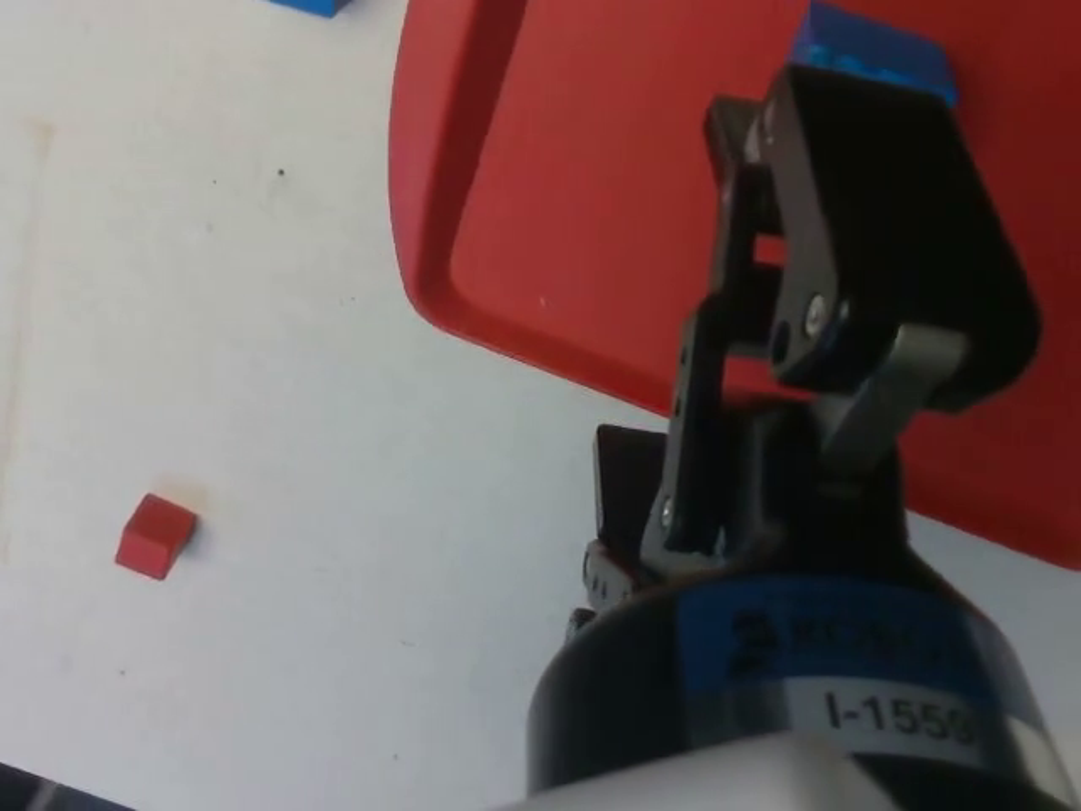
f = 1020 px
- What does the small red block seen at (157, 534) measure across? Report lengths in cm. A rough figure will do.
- It's about 3 cm across.
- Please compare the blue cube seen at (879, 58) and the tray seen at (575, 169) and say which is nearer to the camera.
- The blue cube is closest.
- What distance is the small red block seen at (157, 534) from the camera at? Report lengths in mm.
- 551 mm from the camera.
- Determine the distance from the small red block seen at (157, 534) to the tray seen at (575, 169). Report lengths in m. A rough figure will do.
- It comes to 0.30 m.
